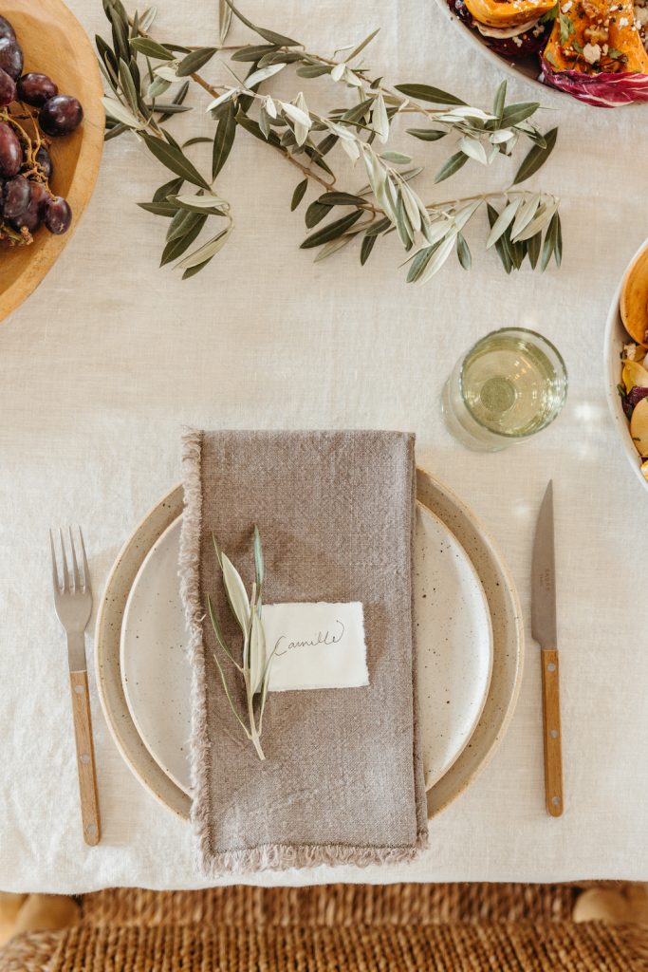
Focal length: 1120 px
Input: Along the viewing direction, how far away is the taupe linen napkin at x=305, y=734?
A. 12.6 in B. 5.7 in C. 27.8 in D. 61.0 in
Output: C
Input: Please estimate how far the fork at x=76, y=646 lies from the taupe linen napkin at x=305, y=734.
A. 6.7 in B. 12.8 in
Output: A
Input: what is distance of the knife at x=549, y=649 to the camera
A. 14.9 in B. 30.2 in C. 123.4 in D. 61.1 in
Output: B
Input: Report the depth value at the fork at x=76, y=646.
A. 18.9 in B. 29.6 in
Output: B
